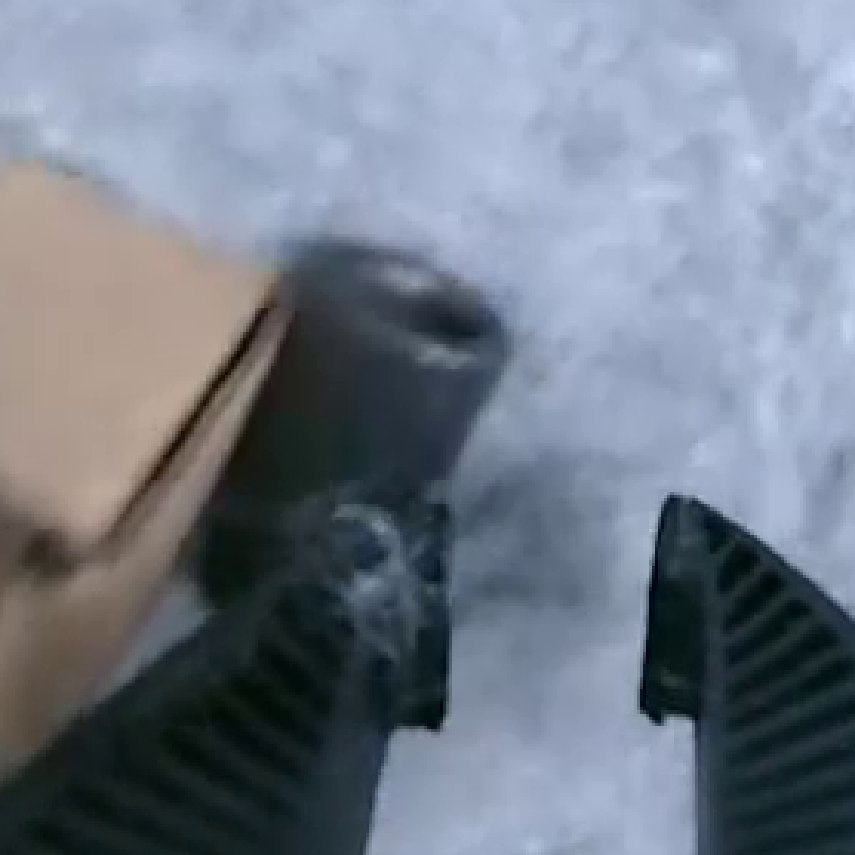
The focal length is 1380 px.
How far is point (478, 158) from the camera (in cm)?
12.4
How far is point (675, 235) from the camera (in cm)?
12.5
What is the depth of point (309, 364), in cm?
12.2
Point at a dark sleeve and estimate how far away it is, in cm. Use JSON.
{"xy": [364, 376], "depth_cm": 12.2}
